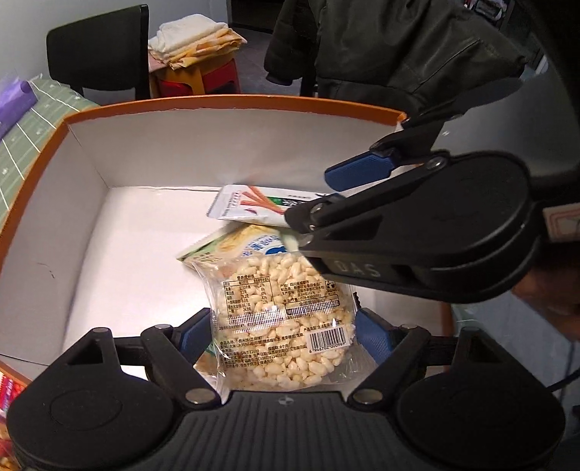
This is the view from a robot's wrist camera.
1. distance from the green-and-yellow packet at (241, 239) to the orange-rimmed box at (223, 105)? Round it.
10 cm
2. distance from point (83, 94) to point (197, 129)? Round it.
65 cm
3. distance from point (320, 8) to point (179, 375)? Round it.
60 cm
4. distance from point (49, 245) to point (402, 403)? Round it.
27 cm
